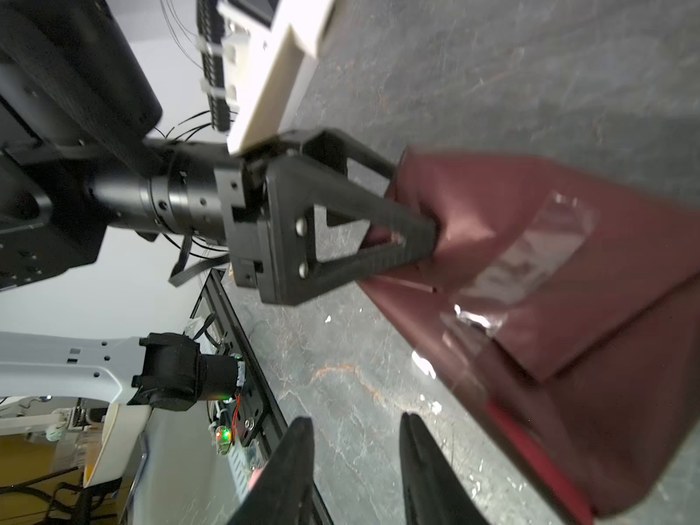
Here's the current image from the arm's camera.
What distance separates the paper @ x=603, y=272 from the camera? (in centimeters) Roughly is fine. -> 9 centimeters.
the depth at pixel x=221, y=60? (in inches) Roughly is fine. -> 6 inches.
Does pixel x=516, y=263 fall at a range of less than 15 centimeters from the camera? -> Yes.
